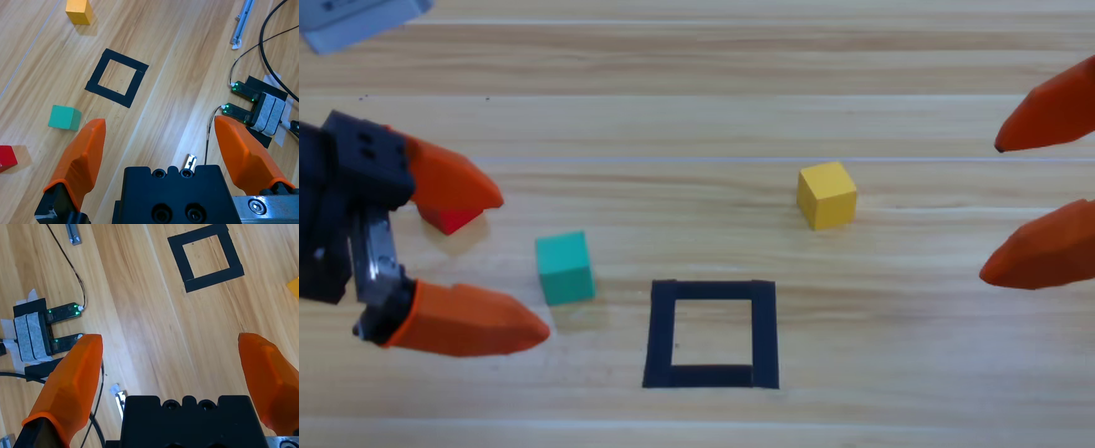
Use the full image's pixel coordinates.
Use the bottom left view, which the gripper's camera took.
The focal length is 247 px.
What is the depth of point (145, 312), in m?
0.407
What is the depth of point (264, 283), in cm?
40.9
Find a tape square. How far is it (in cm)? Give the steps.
Position in the image: (178, 263)
Endpoints: (178, 266), (234, 247)
Apparent size = √((234 − 178)² + (266 − 247)²) = 59 px
Real size ≈ 10.1 cm
Distance from the camera = focal length × real size / apparent size = 247 × 10.1 / 59 = 42.3 cm
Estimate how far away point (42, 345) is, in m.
0.385
